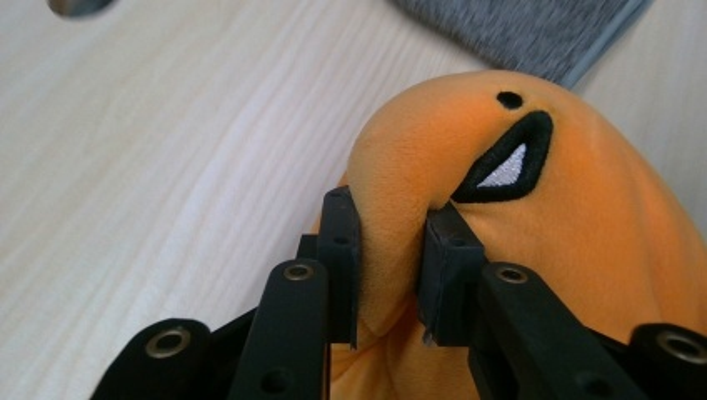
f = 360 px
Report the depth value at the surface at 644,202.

Roughly 9.9 centimeters.

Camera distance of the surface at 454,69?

The camera is 22.6 centimeters from the surface at 454,69.

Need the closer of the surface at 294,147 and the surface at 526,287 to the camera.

The surface at 526,287 is closer.

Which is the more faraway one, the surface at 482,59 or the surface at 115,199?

Looks like the surface at 482,59.

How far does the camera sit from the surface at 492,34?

That's 20.8 centimeters.

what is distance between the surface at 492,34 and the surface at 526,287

18.8 centimeters or so.

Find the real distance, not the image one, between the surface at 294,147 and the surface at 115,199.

roughly 10.1 centimeters

